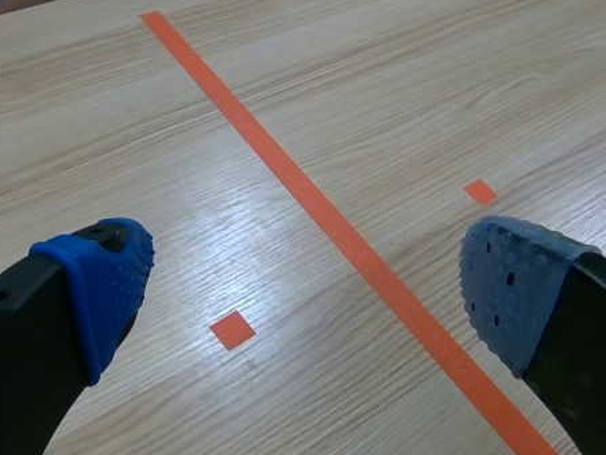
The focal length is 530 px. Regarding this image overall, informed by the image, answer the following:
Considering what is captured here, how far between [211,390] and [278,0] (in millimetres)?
391

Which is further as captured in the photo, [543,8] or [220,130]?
[543,8]

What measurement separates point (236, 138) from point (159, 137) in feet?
0.194

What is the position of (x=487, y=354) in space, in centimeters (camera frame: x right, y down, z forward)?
(11.0, 7.6, 32.6)

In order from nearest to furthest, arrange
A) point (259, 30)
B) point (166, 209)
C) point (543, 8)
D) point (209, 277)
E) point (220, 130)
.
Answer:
point (209, 277), point (166, 209), point (220, 130), point (259, 30), point (543, 8)

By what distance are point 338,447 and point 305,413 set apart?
0.024 meters

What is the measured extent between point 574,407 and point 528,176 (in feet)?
1.143

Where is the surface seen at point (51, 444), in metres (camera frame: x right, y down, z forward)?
(-0.130, 0.113, 0.266)

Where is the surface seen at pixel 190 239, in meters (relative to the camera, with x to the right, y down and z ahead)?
(-0.075, 0.008, 0.351)

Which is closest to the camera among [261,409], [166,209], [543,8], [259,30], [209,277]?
[261,409]

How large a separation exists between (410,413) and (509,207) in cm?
17.6

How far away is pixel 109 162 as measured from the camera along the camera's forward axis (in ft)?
1.255

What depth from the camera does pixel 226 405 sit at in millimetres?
292

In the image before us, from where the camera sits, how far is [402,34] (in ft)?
1.666

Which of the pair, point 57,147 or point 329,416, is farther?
point 57,147

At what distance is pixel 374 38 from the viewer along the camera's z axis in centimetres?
50.0

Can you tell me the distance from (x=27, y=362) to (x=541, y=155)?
0.425 metres

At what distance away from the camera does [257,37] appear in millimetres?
486

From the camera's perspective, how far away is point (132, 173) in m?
0.379

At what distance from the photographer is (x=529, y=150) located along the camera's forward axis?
43.2cm

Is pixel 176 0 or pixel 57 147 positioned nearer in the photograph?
pixel 57 147

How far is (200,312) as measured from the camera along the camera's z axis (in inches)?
12.65

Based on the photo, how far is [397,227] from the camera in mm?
374
